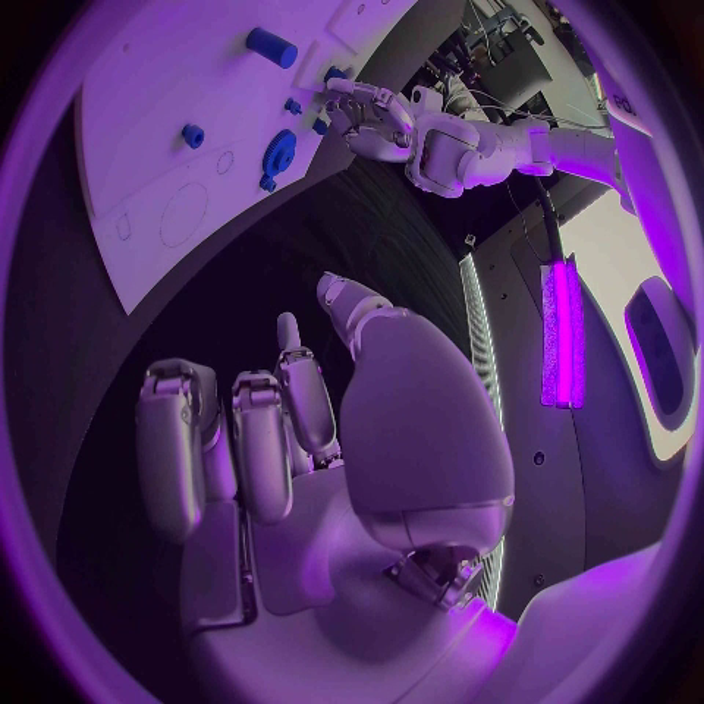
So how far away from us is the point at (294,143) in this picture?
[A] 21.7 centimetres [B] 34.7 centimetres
A

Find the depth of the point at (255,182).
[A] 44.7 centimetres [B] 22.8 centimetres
B

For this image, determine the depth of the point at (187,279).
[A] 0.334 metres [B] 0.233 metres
B

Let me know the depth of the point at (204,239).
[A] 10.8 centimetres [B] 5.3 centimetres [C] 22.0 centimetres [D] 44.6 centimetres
C

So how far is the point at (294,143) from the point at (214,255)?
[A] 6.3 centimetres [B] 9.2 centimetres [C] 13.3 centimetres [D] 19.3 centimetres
D

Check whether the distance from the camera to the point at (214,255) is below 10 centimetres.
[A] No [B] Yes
A

